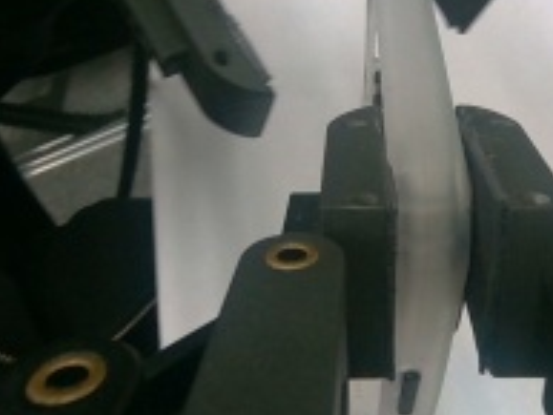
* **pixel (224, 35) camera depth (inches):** 4.7
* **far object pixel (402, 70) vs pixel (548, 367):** pixel (402, 70)
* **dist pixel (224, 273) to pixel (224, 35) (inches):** 7.4
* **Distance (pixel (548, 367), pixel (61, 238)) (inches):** 14.5
